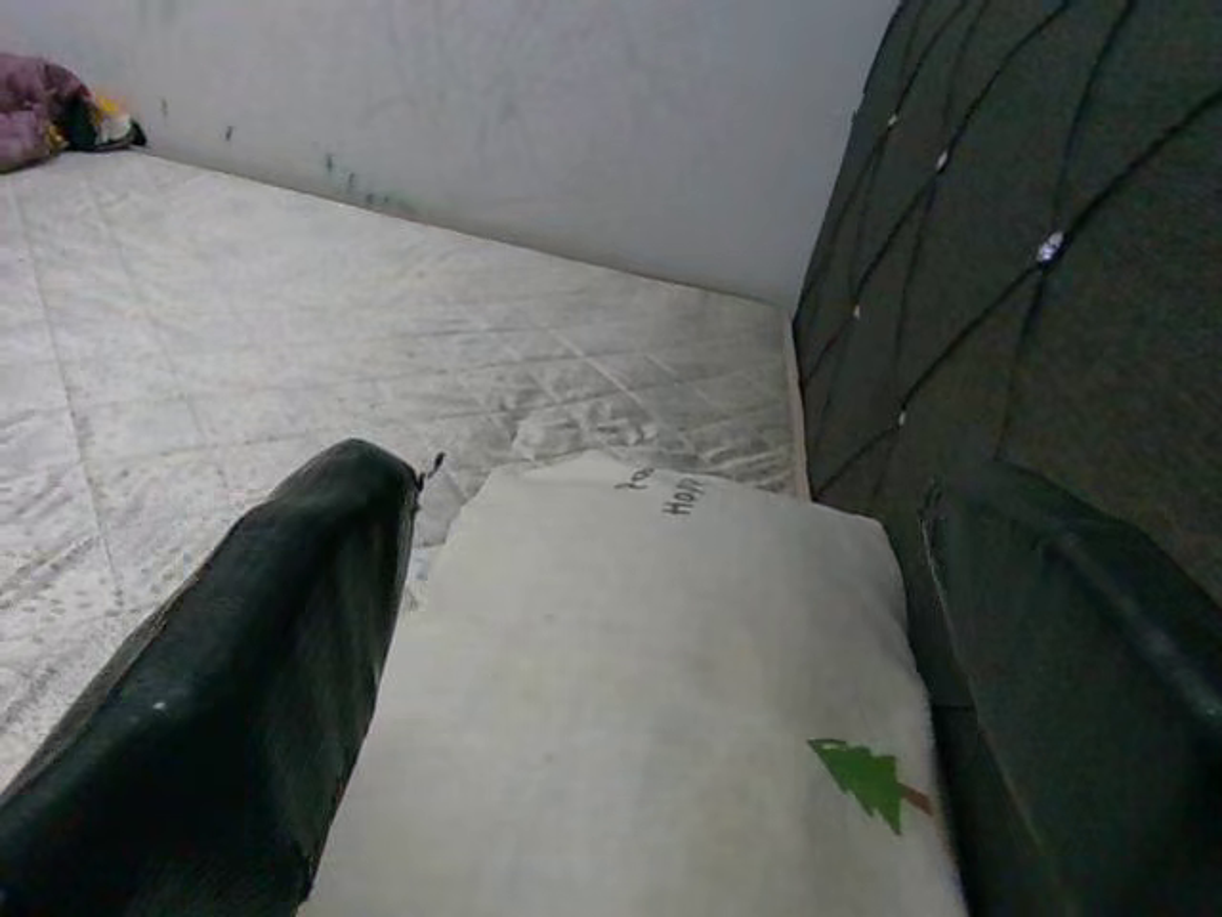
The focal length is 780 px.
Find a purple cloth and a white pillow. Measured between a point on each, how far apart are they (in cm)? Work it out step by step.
Purple cloth: at (35, 86), depth ≈ 122.9 cm
White pillow: at (631, 650), depth ≈ 38.0 cm
Gap in the image plane ≈ 113.9 cm
Depth gap = 122.9 - 38.0 = 84.9 cm
Distance = √(gap in the image plane² + depth gap²) = √(113.9² + 84.9²) = 142.1 cm
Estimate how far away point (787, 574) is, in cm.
45.8
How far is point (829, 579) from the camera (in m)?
0.468
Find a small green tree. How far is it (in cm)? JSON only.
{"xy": [863, 774], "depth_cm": 33.3}
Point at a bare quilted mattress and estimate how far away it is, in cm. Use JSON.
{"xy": [205, 325], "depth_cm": 88.8}
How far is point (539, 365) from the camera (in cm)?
95.4
